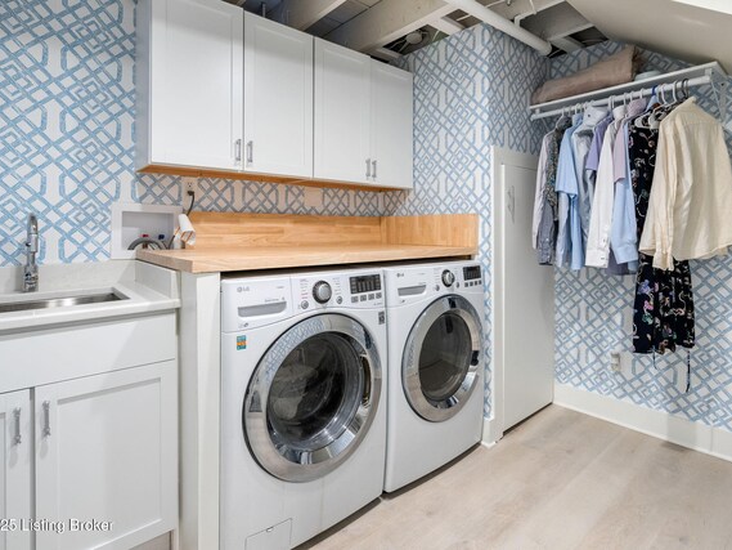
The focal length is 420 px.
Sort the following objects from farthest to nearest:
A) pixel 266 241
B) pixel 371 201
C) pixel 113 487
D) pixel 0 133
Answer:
pixel 371 201 → pixel 266 241 → pixel 0 133 → pixel 113 487

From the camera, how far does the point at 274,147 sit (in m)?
2.13

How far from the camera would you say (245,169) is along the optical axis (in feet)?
6.71

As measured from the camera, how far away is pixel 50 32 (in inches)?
71.9

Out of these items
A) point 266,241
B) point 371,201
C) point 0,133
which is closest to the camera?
point 0,133

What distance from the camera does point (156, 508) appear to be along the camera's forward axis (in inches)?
60.1

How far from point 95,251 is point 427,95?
204cm

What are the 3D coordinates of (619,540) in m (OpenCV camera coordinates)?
(0.99, 1.04, 1.61)

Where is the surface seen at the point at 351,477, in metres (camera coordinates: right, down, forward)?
(-0.06, 0.83, 1.72)

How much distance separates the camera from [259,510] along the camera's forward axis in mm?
1480

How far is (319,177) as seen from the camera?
229cm

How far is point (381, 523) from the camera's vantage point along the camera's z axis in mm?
1740

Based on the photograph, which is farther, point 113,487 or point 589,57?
point 589,57

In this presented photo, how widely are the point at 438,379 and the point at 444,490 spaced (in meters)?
0.51

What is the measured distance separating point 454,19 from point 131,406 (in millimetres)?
2542

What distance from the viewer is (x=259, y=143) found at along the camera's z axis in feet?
6.81

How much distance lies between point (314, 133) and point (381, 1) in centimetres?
87

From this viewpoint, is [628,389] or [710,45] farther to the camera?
[628,389]

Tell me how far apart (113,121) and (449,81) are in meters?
1.80

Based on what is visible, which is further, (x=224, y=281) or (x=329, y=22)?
(x=329, y=22)

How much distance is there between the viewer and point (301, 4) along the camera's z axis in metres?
2.27

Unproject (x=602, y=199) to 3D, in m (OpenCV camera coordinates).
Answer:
(1.19, -0.38, 2.06)

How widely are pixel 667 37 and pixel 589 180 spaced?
0.72 meters
